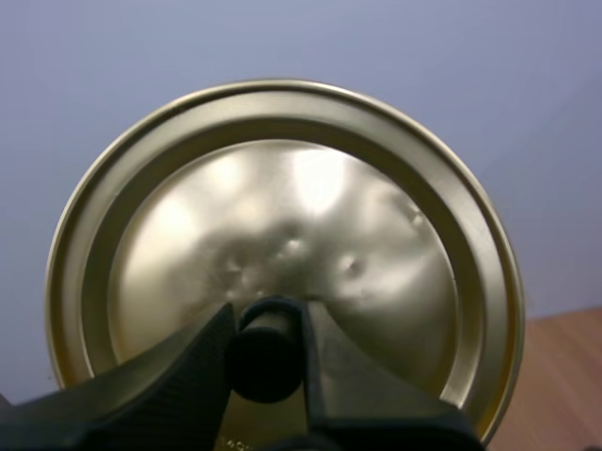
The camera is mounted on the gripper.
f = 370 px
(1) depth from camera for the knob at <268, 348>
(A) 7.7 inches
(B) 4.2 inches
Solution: B
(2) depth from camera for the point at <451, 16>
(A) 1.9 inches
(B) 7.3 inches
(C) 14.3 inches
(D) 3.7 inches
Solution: C
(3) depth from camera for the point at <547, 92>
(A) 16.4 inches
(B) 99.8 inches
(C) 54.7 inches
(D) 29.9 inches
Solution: A
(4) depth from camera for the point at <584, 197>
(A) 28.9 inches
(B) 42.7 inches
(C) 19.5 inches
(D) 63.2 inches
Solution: C
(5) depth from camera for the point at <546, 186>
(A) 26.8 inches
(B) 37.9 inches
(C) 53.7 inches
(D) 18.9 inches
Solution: D
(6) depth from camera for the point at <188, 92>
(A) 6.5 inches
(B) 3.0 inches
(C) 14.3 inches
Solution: C
